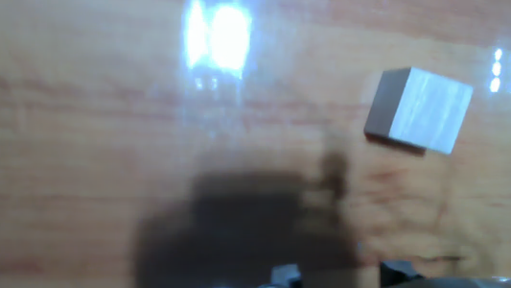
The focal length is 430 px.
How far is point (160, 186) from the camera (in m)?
0.41
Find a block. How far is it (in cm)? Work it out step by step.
Position in the image: (421, 102)
Edge pixels: (376, 96), (461, 122)
Size in the image = √((461 - 376)² + (122 - 96)²) = 89 px
True size ≈ 7.8 cm
Distance = focal length · true size / size in the image = 430 · 7.8 / 89 = 37.7 cm
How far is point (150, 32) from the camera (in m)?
0.39
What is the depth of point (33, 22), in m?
0.38
